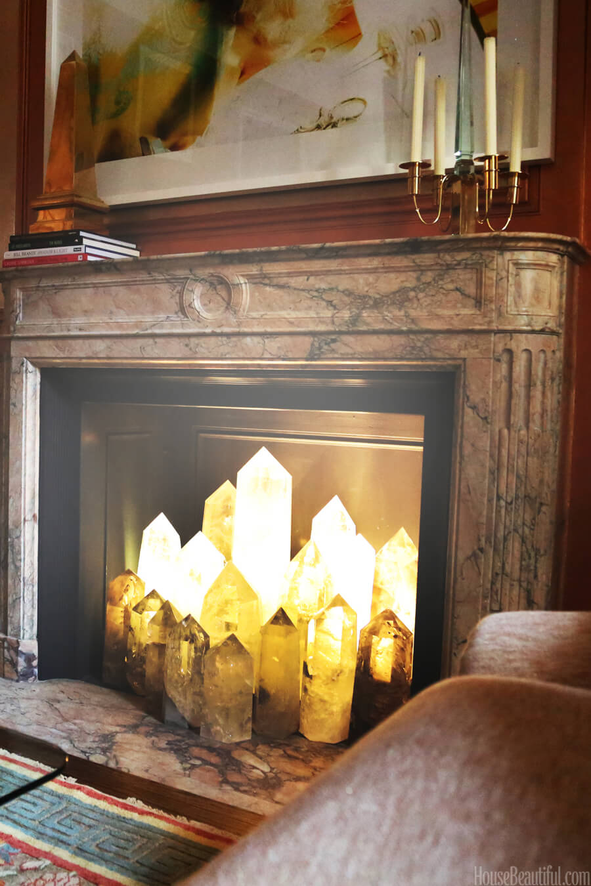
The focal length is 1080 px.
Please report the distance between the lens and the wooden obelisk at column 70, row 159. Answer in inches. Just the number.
106.9

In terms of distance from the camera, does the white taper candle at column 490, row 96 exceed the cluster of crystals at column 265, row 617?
no

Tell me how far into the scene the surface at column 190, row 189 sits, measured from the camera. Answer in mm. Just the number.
2662

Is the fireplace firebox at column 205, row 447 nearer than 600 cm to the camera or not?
yes

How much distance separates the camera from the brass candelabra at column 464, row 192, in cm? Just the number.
221.5

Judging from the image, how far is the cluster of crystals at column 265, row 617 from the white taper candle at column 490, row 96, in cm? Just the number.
124.4

